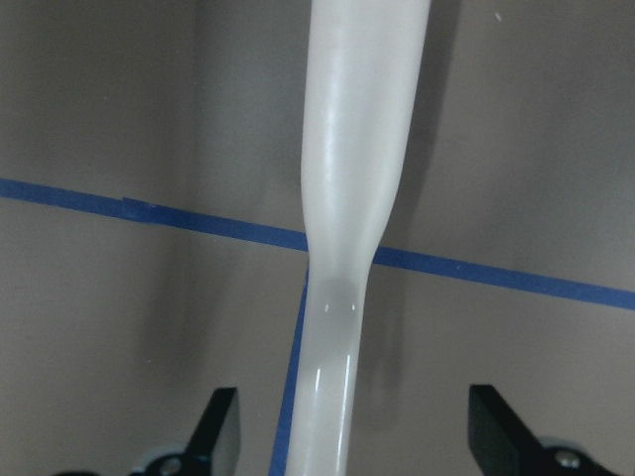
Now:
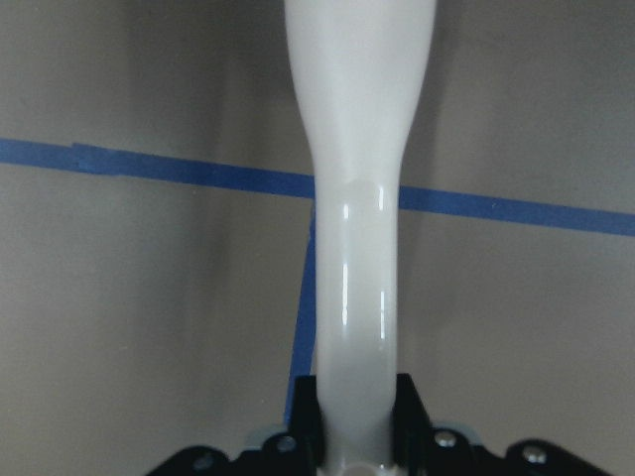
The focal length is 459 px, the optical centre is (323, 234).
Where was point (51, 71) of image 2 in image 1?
[111, 143]
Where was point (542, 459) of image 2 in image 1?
on the gripper
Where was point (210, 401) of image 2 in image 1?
hidden
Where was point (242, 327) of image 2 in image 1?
[246, 352]
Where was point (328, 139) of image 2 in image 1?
[315, 221]
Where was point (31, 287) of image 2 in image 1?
[79, 306]
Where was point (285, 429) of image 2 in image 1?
on the gripper
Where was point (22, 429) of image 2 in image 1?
[58, 422]
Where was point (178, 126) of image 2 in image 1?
[206, 189]
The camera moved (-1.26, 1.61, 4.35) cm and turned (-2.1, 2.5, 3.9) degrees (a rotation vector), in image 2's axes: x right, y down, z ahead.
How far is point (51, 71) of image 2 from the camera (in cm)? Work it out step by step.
In image 1: (111, 143)
Lens distortion: small
Without the rotation = (111, 143) rotated by (2.1, -2.5, -3.9) degrees = (78, 139)
Shift in y = 139 − 71 = 68 px
Pixels from centre = 139 − 234 = -95 px
Depth = (focal length × move down − pixels from centre × move ahead) ÷ shift = (459 × 1.61 − (-95) × 4.35) ÷ 68 = (738.99 − (-413.25)) ÷ 68 = 1152.24 ÷ 68 = 16.9 cm
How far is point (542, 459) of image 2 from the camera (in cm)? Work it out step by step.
In image 1: it moves with the camera, so can't triangulate
Depth ≈ 10.2 cm
